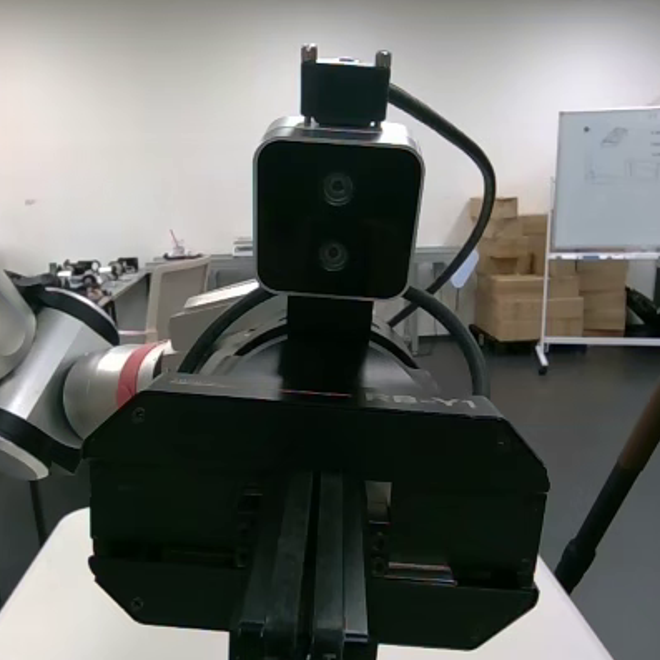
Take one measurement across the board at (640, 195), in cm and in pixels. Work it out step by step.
Real size ≈ 87.9 cm
Endpoints: (640, 108), (640, 250)
Size in pixels = 250 − 108 = 142 px
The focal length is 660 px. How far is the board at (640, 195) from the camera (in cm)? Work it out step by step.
Depth = focal length × real size / size in pixels = 660 × 87.9 / 142 = 408.5 cm
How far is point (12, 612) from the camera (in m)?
0.83
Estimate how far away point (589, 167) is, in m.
4.20
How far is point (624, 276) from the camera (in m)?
4.65
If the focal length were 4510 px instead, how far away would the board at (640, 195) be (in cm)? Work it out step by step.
Depth = focal length × real size / size in pixels = 4510 × 87.9 / 142 = 2791.8 cm
